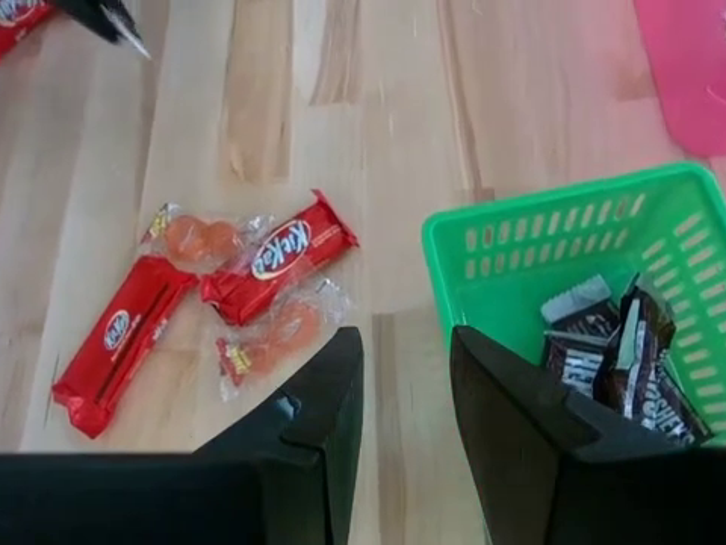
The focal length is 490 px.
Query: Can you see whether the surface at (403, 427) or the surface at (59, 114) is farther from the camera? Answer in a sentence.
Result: The farther one is the surface at (59, 114).
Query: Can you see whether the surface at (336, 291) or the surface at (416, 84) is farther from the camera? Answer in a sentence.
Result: The farther one is the surface at (416, 84).
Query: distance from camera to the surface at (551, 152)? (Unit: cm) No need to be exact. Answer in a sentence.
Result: The camera is 26 cm from the surface at (551, 152).
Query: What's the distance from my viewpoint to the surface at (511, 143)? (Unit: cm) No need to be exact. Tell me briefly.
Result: Roughly 26 cm.
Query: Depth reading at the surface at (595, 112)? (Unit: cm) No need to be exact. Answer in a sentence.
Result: I'd estimate 26 cm.
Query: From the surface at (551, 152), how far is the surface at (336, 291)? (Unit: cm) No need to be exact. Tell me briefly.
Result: Roughly 13 cm in a straight line.
